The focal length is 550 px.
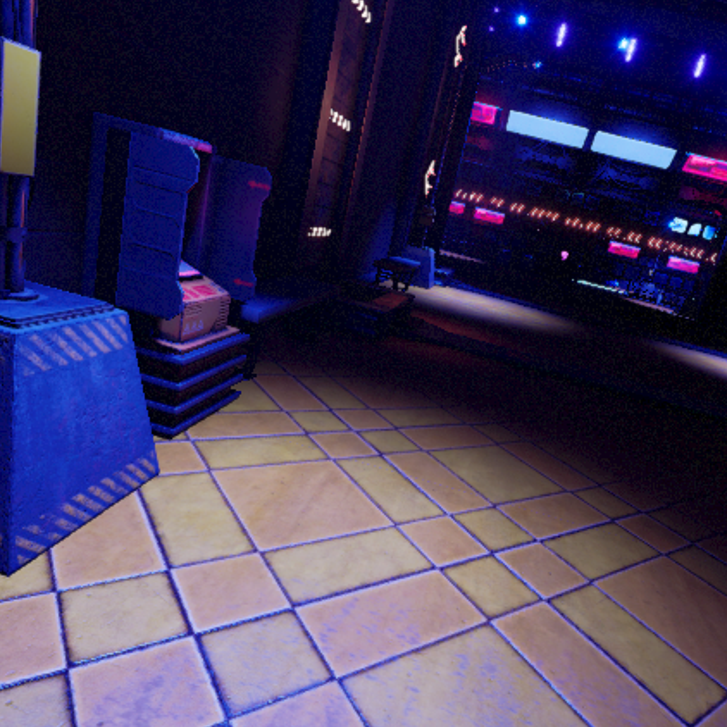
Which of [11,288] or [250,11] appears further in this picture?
[250,11]

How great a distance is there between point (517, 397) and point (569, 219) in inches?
1661

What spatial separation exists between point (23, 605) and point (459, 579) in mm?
2011

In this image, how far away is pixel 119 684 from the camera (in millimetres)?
2129

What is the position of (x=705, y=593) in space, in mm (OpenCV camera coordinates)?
(2224, 1497, 3301)

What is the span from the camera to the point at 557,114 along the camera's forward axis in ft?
98.1

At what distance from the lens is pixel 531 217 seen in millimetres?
45166

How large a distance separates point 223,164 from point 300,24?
3956 millimetres

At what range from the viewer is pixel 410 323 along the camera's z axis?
893cm

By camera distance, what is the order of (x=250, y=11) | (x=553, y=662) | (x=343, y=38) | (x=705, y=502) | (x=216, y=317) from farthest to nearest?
(x=343, y=38) → (x=250, y=11) → (x=705, y=502) → (x=216, y=317) → (x=553, y=662)

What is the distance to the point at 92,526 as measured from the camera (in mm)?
2975

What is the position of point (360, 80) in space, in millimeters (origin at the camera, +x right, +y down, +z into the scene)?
(13, -4691, 9283)

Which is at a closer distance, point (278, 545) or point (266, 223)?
point (278, 545)

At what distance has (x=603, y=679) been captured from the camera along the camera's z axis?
8.13ft

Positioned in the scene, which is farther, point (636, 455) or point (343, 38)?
point (343, 38)

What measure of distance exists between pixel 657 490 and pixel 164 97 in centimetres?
567

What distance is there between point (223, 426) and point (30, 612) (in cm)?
205

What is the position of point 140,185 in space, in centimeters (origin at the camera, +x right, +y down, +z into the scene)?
(-130, -106, 350)

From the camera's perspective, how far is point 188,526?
3.10m

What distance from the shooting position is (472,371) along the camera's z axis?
7516mm

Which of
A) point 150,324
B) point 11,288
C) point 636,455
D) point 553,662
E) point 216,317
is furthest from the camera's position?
point 636,455

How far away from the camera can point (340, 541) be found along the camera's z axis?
3190mm

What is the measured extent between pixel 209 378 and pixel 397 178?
11921 millimetres
